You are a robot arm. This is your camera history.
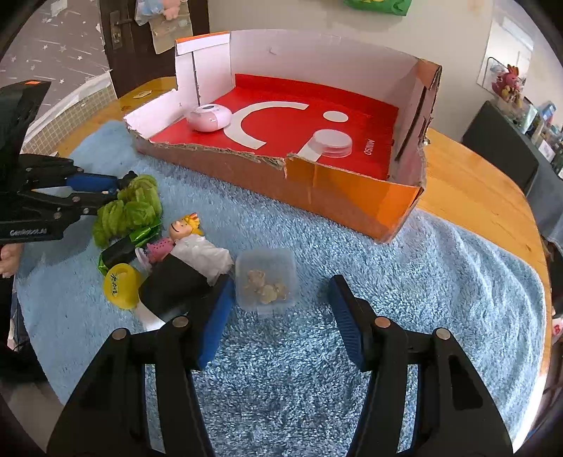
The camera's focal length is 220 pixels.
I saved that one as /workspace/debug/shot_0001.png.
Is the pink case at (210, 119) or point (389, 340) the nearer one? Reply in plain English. The closer one is point (389, 340).
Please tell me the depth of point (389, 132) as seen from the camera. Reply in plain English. The camera is 9 inches from point (389, 132).
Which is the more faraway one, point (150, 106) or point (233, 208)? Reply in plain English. That's point (150, 106).
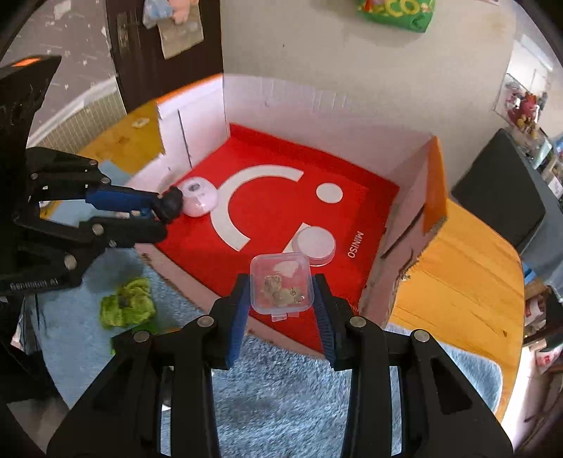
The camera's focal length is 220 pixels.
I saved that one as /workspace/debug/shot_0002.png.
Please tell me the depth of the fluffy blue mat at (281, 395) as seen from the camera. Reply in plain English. It's roughly 5 inches from the lens.
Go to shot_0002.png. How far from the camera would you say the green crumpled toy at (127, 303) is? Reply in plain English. The green crumpled toy at (127, 303) sits about 5 inches away.
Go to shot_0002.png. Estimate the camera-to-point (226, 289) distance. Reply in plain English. It's about 6 inches away.
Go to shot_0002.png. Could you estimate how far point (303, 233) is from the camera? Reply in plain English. It's roughly 7 inches from the lens.
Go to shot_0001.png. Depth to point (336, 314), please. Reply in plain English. 4 inches from the camera.
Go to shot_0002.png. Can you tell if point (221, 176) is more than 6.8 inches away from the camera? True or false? true
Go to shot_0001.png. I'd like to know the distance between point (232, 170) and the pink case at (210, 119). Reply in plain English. Approximately 4 inches.
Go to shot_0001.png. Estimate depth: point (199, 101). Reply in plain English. Estimated at 9 inches.
